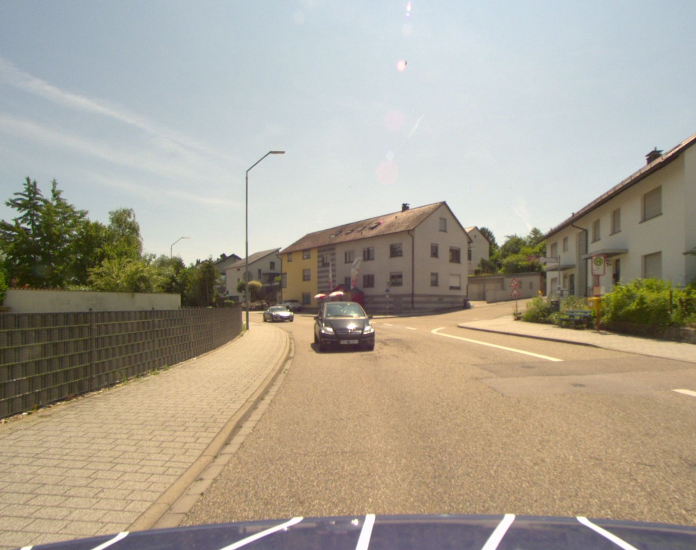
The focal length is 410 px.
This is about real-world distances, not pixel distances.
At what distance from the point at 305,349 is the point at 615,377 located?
9.56 m

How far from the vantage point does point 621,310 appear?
1431 cm

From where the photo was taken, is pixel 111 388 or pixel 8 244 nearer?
pixel 111 388

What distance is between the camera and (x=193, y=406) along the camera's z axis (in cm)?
629

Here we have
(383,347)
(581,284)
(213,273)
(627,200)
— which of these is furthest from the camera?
(213,273)

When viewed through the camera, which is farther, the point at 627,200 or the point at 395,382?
the point at 627,200

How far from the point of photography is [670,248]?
15.8 meters

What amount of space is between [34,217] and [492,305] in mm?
43455

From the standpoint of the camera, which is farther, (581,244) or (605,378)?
(581,244)

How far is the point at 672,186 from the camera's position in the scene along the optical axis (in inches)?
619

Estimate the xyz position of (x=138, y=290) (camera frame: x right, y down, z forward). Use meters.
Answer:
(-14.12, 1.17, 28.85)

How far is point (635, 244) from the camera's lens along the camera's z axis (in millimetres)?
18646

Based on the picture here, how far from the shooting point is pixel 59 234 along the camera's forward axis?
1523 inches

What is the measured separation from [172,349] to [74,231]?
37357 millimetres

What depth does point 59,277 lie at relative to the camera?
37.0 metres

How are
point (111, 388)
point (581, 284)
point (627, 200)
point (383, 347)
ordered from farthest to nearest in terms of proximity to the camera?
point (581, 284), point (627, 200), point (383, 347), point (111, 388)

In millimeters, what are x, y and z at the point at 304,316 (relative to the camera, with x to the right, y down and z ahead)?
(-4270, 4241, 41620)

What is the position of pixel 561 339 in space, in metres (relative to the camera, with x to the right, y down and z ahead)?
(7.43, 2.25, 13.74)

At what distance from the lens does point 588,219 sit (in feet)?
81.1

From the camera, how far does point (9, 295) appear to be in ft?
84.9

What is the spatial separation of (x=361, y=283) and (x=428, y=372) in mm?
34525

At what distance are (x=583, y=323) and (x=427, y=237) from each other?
23.1 metres

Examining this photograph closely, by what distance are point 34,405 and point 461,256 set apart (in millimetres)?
40124
